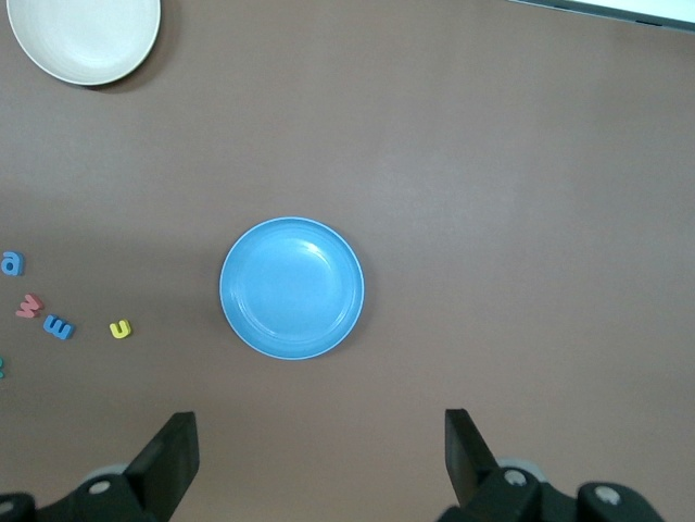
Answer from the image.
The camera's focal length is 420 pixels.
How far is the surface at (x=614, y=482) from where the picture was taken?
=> approximately 0.622 metres
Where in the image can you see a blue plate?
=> (x=291, y=287)
